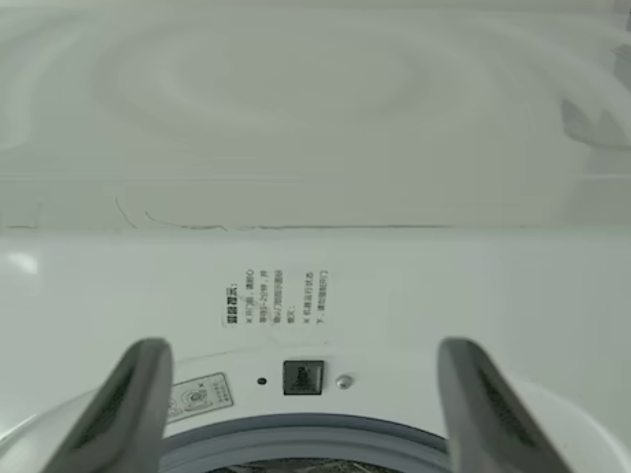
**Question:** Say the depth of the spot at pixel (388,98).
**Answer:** About 47.3 cm from the camera.

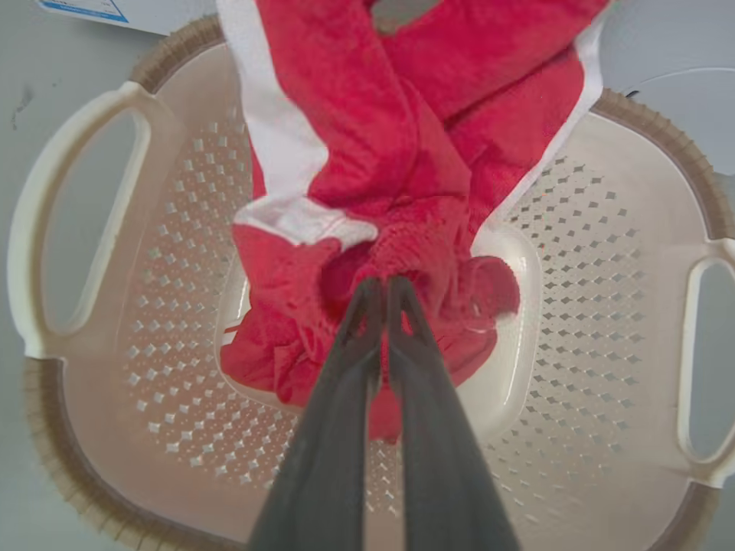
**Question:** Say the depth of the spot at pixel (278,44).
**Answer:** About 15.8 cm from the camera.

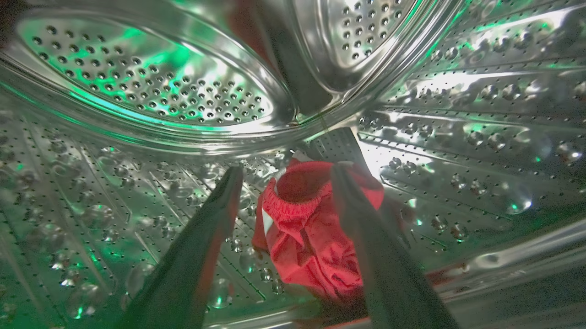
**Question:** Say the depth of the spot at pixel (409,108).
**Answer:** About 29.5 cm from the camera.

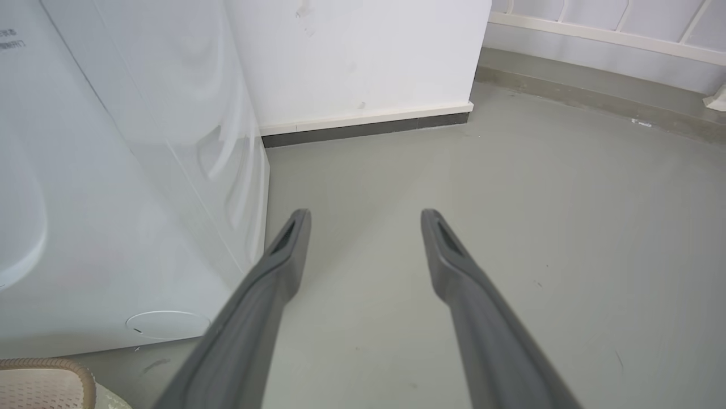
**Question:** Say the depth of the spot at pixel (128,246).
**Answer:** About 28.7 cm from the camera.

